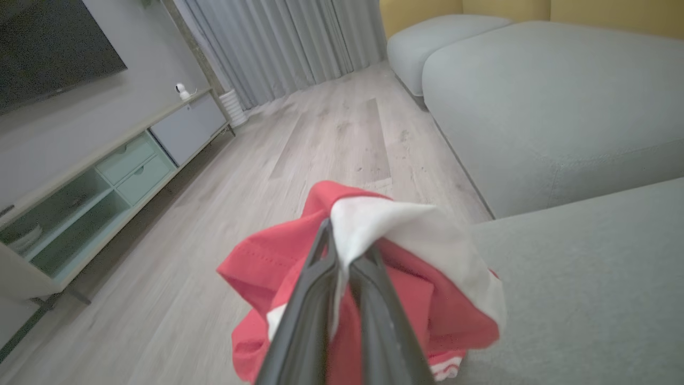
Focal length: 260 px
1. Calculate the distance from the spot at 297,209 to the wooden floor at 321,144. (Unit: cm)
66.5 centimetres
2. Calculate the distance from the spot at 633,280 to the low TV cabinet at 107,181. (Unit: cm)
196.7 centimetres
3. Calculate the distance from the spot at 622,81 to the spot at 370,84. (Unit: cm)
221.7 centimetres
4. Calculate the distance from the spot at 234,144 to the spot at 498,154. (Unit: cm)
236.2 centimetres
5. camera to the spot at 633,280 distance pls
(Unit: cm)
23.0 centimetres
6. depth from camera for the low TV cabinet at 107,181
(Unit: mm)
1395 millimetres
